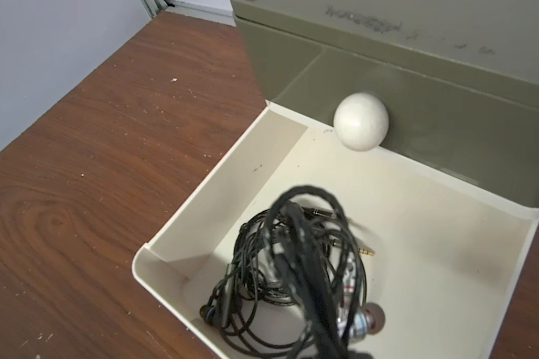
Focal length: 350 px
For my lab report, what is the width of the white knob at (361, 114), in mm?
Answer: 28
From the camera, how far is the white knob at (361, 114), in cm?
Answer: 17.4
